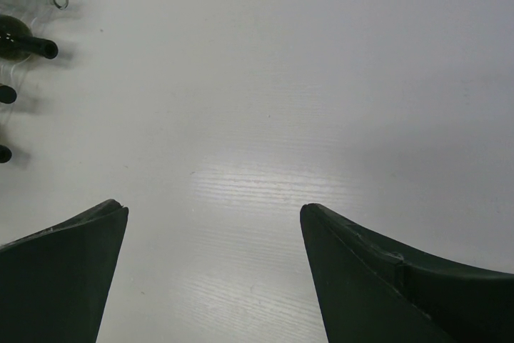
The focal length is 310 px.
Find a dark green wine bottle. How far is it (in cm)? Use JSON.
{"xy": [2, 38], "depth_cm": 50.9}
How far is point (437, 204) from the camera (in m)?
0.282
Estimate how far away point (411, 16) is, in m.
0.320
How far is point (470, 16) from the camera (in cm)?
29.9
